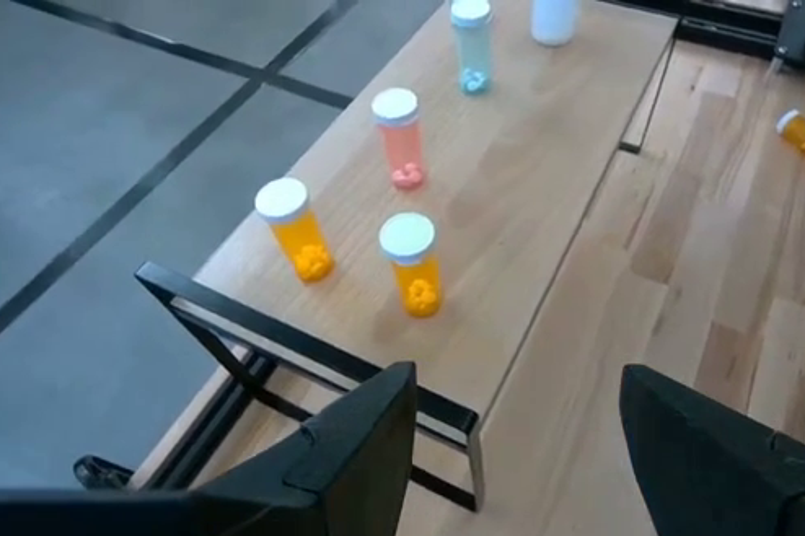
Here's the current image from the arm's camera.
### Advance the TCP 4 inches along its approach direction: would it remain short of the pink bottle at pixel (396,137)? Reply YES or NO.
YES.

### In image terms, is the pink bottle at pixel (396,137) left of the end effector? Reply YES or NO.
YES.

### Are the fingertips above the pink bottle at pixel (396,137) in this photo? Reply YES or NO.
NO.

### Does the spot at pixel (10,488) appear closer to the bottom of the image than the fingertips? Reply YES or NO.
YES.

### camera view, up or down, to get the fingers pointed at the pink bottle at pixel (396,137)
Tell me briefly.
Up, in the image.

